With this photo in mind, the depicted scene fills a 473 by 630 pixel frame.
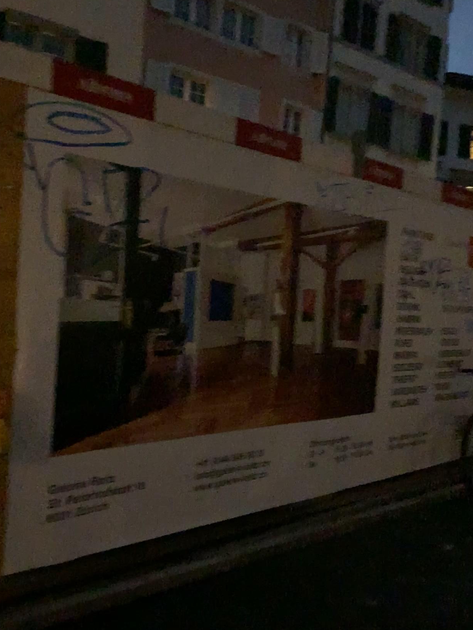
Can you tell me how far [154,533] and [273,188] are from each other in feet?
6.18

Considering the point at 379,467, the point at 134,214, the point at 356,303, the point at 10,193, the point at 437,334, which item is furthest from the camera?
the point at 437,334

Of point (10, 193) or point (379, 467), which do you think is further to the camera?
point (379, 467)

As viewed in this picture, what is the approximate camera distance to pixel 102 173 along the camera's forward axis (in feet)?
8.94

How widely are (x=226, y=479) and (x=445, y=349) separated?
2213mm

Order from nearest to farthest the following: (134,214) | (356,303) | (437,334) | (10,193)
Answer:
(10,193)
(134,214)
(356,303)
(437,334)

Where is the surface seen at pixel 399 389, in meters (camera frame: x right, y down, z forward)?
(1.16, 0.53, 4.33)

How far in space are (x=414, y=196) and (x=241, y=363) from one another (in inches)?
70.6

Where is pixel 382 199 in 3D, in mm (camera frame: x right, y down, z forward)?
(945, -748, 3943)

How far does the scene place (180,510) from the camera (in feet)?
10.1

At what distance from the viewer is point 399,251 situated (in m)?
4.16

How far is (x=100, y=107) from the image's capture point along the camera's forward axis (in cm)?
270

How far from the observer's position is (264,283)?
339cm

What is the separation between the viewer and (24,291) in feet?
8.20

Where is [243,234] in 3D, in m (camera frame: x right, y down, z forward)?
(0.04, -0.44, 3.32)

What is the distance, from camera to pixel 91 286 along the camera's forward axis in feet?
8.91

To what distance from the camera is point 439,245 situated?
447cm

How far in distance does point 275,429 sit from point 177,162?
1585 millimetres

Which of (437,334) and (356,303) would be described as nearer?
(356,303)

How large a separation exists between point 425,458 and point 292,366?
1.74 meters

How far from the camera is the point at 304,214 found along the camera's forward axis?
3.57 metres

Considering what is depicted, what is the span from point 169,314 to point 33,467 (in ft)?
3.01

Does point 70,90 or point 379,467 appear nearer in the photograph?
point 70,90
